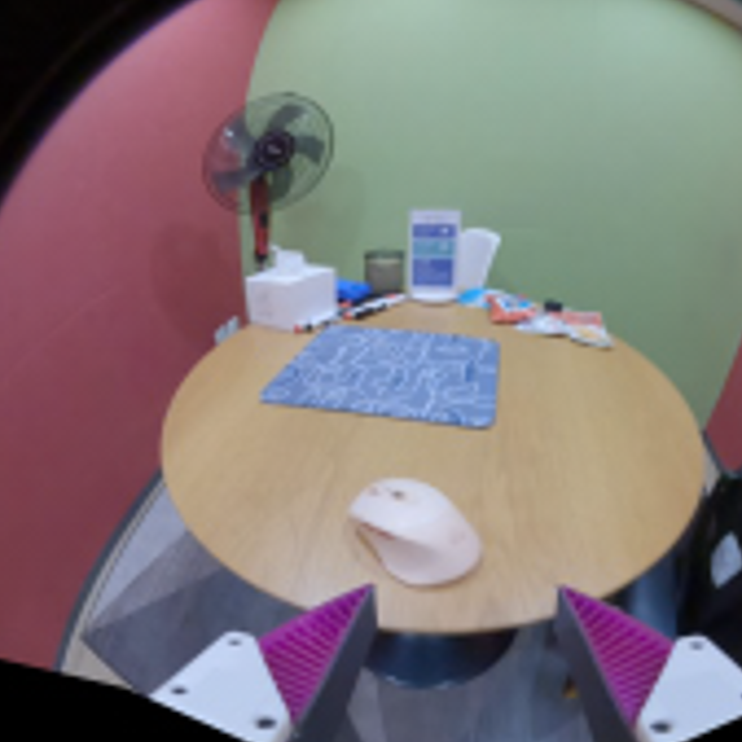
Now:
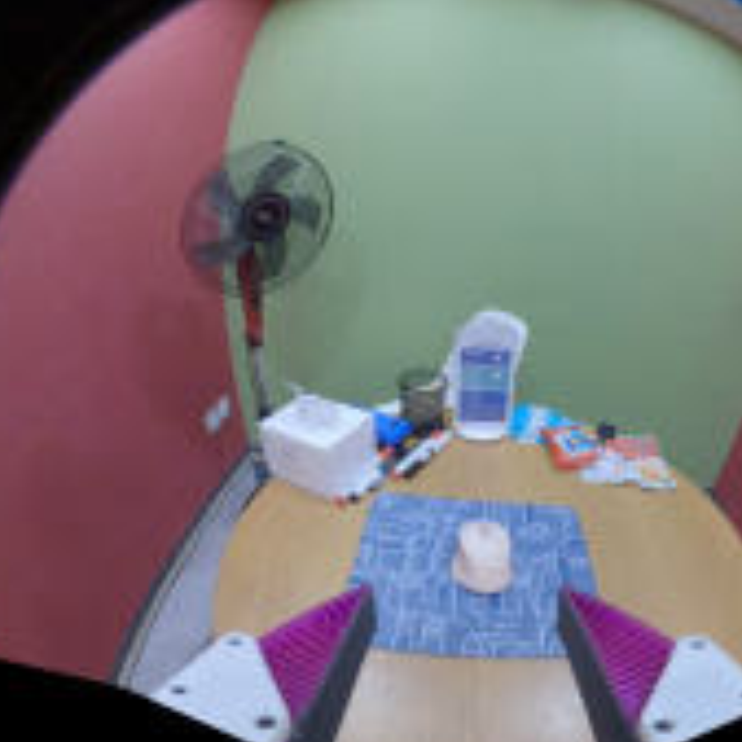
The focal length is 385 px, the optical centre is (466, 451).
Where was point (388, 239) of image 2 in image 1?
[386, 172]
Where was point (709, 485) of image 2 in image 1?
[701, 425]
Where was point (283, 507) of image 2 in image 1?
[252, 339]
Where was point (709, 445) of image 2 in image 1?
[700, 382]
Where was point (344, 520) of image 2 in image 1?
[297, 342]
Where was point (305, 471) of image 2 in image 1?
[274, 309]
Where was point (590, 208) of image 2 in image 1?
[571, 145]
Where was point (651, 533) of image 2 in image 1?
[573, 367]
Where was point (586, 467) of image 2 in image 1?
[521, 322]
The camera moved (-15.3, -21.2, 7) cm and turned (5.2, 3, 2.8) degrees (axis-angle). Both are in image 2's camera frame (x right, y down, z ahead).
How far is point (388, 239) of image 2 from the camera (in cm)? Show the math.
Same point in image 1: (386, 172)
Lens distortion: too large to triangulate
Depth ≈ 118.6 cm
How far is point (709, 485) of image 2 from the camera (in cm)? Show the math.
Same point in image 1: (701, 425)
Lens distortion: too large to triangulate
Depth ≈ 175.8 cm
